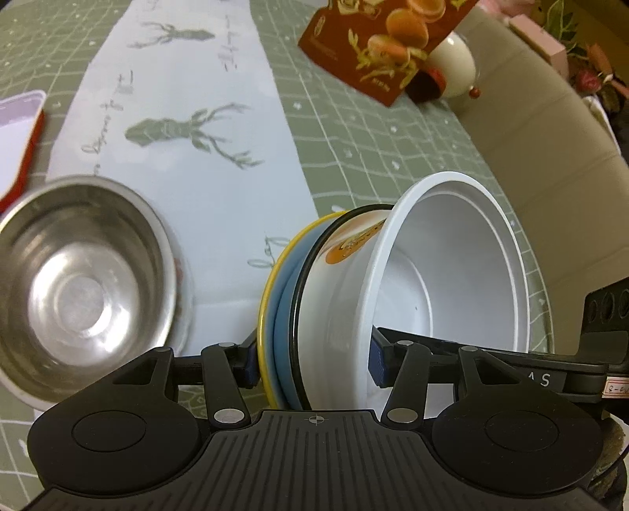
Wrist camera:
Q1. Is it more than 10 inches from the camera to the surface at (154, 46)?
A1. Yep

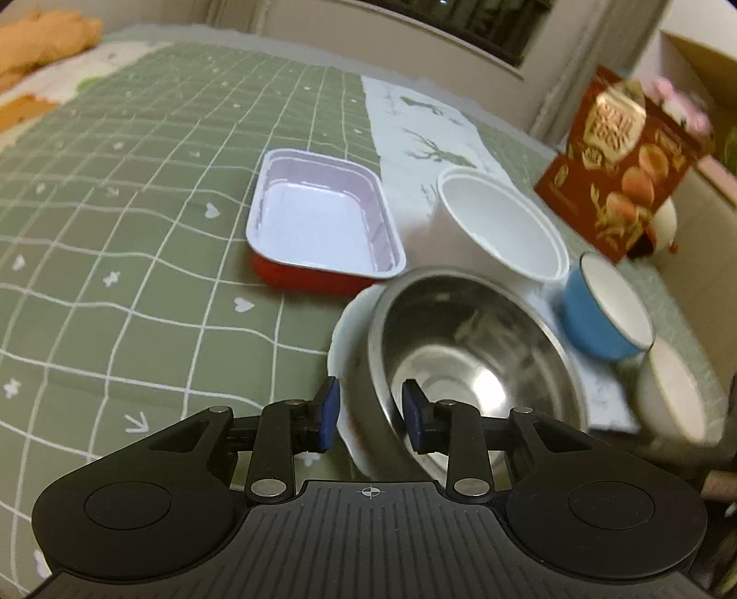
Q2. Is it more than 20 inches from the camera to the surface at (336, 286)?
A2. Nope

